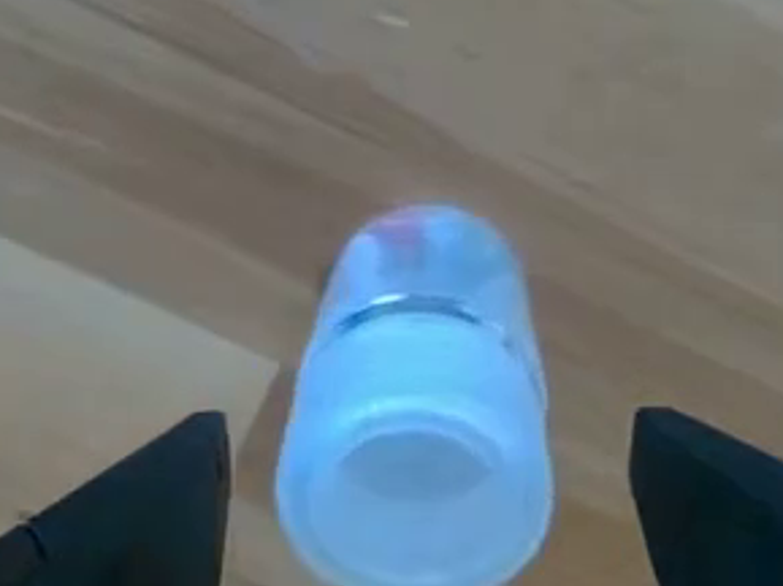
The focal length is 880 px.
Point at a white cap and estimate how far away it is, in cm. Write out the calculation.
Position in the image: (413, 459)
Endpoints: (280, 459), (545, 459)
Size in pixels = 545 - 280 = 265 px
Physical size ≈ 3.1 cm
Depth = focal length · physical size / size in pixels = 880 · 3.1 / 265 = 10.3 cm
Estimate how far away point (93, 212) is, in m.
0.158
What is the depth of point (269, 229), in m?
0.157
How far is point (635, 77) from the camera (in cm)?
14.3
